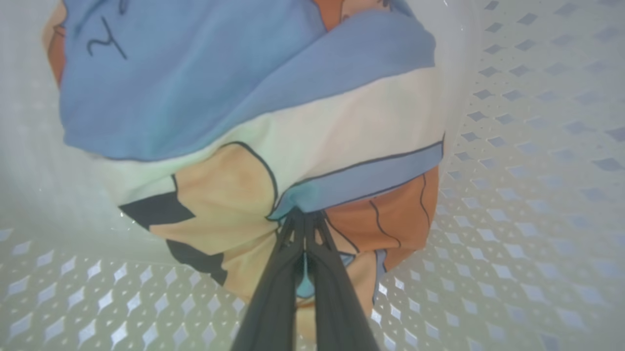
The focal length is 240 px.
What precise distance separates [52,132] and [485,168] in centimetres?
30.6

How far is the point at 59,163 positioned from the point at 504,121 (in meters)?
0.313

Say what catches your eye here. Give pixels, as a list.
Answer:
- clothes (243, 97)

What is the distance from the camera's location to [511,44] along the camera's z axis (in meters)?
0.169

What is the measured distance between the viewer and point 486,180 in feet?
0.686

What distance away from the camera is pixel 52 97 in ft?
0.391

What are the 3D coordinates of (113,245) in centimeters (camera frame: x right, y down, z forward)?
(-13.1, 3.6, 15.6)

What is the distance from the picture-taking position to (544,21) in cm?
16.7

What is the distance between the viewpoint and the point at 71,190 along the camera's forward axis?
139mm

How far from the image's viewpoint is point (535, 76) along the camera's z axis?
18.2cm

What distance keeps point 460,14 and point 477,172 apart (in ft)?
0.411

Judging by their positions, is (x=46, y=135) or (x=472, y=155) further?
(x=472, y=155)

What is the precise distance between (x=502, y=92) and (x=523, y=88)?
2.0 centimetres

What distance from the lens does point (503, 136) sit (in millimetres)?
195

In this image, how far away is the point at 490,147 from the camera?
19.9cm

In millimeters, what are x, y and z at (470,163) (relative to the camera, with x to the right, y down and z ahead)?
(139, -24, 205)
